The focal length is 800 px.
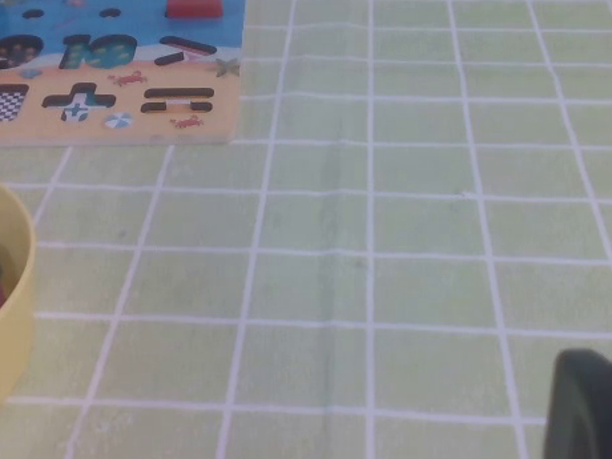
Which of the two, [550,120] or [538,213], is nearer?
[538,213]

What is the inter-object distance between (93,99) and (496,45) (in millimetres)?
223

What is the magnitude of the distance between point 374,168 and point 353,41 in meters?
0.12

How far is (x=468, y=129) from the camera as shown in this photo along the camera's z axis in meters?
0.40

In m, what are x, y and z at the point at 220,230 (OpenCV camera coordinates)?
(-0.036, 0.001, 0.341)

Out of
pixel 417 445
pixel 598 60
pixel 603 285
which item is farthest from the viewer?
pixel 598 60

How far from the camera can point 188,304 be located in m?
0.31

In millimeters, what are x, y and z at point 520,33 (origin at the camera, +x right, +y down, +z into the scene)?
(123, -112, 469)

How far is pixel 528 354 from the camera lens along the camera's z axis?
288mm

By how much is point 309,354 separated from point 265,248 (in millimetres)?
60

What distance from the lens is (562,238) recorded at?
33.4cm

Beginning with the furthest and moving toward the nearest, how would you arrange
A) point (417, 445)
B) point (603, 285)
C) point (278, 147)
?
point (278, 147) > point (603, 285) > point (417, 445)

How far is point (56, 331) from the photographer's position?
0.980 ft

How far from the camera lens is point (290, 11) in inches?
19.54

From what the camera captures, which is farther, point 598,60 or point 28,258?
point 598,60

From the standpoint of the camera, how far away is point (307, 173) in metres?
0.37

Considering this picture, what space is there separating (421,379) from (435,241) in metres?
0.07

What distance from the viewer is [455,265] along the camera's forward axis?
32.3 centimetres

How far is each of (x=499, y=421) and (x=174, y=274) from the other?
0.14 meters

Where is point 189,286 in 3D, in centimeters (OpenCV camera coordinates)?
(-4.6, 2.3, 31.6)

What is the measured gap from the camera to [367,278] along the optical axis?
1.043 ft

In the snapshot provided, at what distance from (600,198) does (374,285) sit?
0.375ft

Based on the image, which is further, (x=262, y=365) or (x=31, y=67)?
(x=31, y=67)
